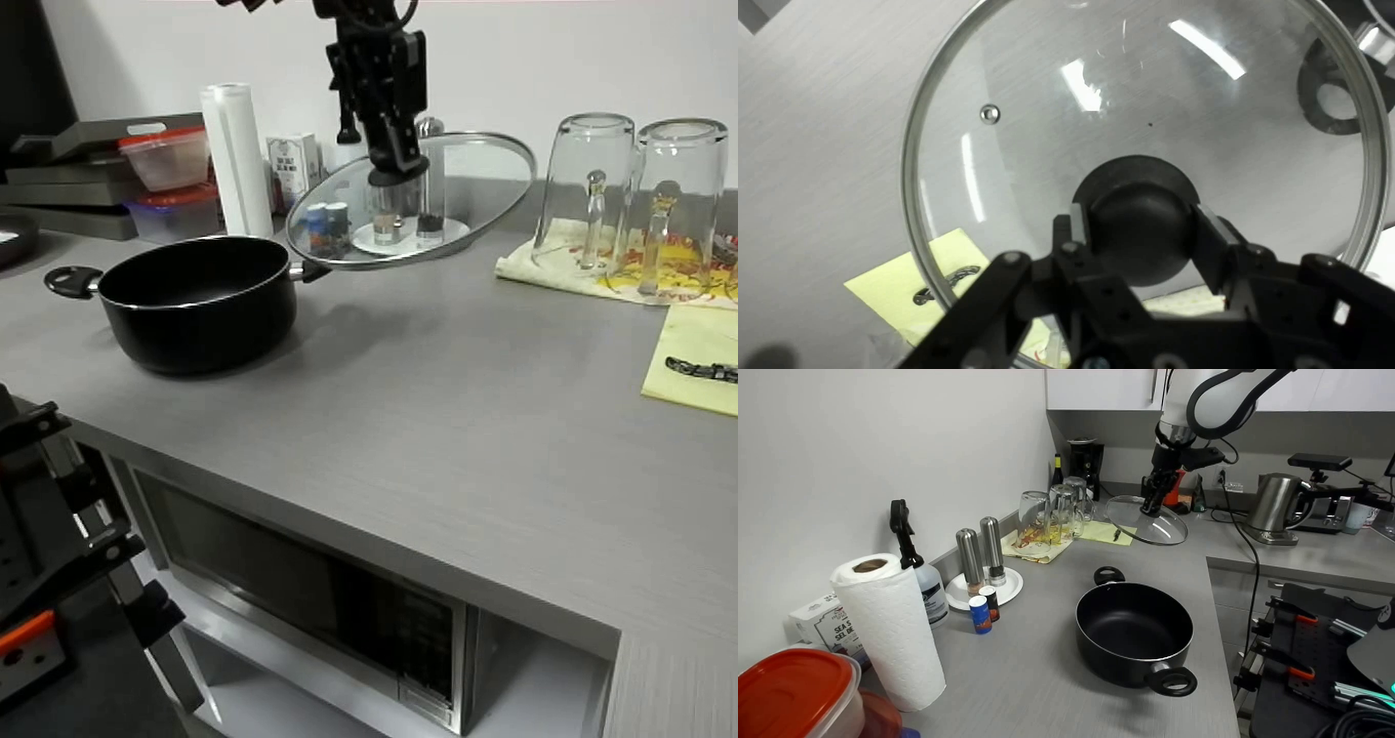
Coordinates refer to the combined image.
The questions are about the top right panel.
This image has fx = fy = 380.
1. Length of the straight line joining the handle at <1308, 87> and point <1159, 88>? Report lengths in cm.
14.3 centimeters
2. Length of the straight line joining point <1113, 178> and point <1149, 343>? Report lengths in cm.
9.4 centimeters
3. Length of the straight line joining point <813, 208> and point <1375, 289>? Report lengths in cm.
57.2 centimeters
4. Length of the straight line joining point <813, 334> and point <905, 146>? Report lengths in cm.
60.1 centimeters
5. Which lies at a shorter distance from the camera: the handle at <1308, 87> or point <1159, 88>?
The handle at <1308, 87>
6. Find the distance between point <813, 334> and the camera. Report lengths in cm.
63.0 centimeters
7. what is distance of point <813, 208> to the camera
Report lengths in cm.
49.5 centimeters
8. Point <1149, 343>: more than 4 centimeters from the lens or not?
Yes
